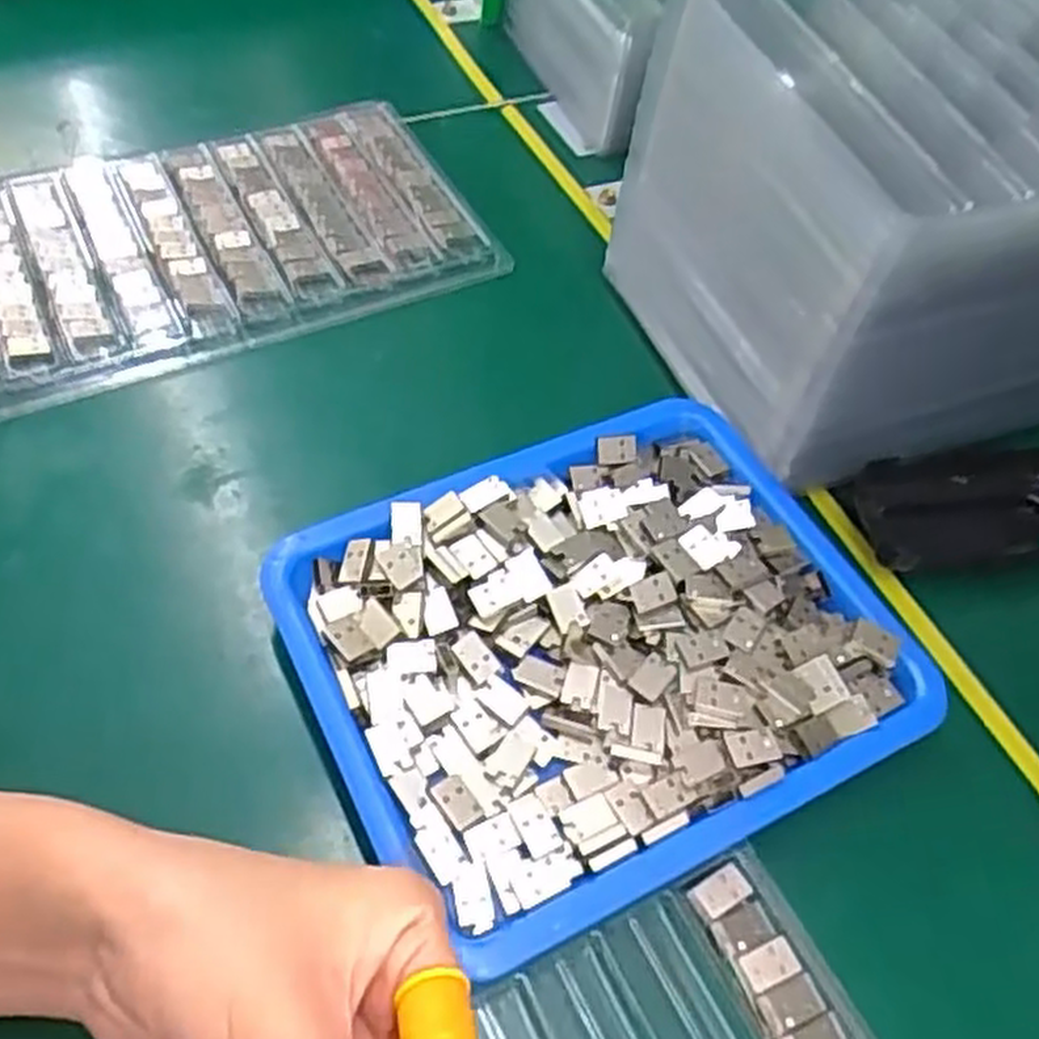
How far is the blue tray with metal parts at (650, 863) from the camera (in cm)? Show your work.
Edges: (344, 792), (821, 528)
Real size ≈ 20.9 cm
Apparent size = √((821 − 344)² + (792 − 528)²) = 545 px
Focal length ≈ 960 px
Distance from the camera = focal length × real size / apparent size = 960 × 20.9 / 545 = 36.8 cm
